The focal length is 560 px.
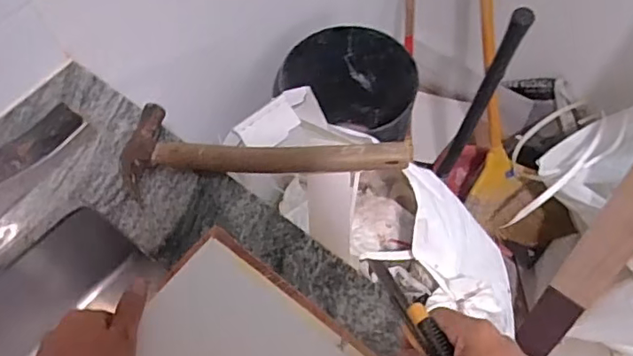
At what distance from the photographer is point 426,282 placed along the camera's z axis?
795 mm

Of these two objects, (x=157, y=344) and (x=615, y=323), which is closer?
(x=157, y=344)

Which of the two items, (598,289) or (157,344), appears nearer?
(157,344)

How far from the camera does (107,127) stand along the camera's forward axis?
2.008 ft

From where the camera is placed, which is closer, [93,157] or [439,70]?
[93,157]

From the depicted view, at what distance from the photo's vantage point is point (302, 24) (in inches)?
44.20

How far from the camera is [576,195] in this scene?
101.0cm

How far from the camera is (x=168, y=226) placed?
0.550m

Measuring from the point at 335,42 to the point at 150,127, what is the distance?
1.620 feet

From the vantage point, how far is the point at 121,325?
1.521 feet

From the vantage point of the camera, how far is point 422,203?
0.743m

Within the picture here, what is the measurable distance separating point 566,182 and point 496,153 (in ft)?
0.675

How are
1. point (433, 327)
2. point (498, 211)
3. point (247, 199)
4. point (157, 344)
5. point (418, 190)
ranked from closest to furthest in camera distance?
1. point (433, 327)
2. point (157, 344)
3. point (247, 199)
4. point (418, 190)
5. point (498, 211)

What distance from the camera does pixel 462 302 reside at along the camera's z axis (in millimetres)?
760

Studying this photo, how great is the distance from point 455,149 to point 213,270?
2.534ft

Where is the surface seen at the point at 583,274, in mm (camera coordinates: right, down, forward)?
(500, 182, 1054)

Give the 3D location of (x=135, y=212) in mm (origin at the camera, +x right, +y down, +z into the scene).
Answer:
(-181, 35, 561)

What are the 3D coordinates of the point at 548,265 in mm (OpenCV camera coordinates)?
(535, 201, 1299)

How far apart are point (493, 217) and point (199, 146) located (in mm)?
864

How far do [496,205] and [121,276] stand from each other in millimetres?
823

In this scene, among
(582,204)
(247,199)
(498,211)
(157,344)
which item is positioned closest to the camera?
(157,344)

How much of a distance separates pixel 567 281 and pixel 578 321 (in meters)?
0.104

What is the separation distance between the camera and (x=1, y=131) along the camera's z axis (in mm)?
619
